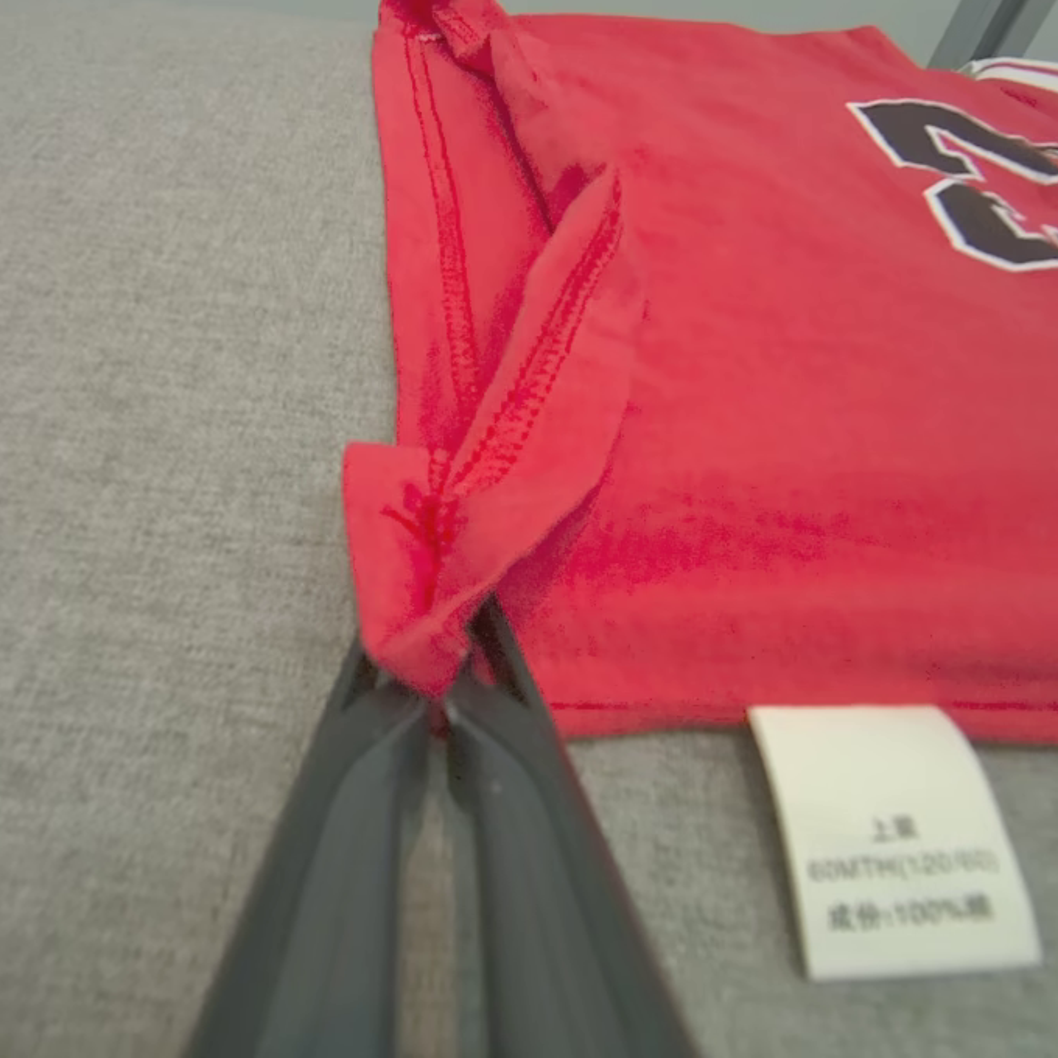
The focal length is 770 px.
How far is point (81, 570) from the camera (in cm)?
11.1
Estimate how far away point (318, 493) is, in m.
0.122
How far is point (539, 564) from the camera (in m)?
0.111
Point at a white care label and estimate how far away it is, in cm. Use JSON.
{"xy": [896, 842], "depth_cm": 9.1}
